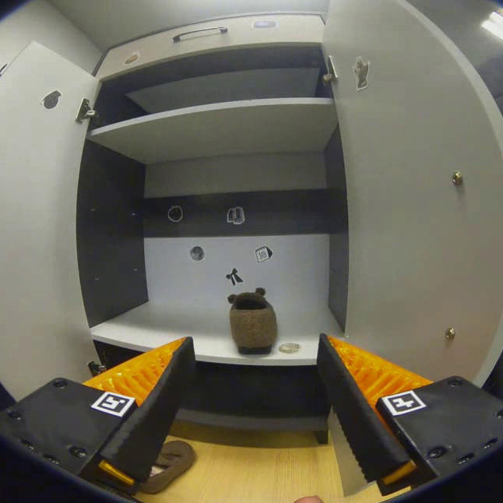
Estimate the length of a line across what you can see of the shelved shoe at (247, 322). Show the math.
Actual span ~ 7.7 cm
Edges: (229, 324), (277, 320)
Span in pixels = sqrt((277 - 229)**2 + (324 - 320)**2) = 48 px
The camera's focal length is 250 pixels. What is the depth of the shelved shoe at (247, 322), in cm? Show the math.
Depth = focal length * actual span / span in pixels = 250 * 7.7 / 48 = 40.1 cm
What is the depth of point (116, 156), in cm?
48.7
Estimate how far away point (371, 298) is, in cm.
23.9
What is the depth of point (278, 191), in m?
0.591
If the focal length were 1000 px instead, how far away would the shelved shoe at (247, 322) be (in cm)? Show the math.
Depth = focal length * actual span / span in pixels = 1000 * 7.7 / 48 = 160.4 cm
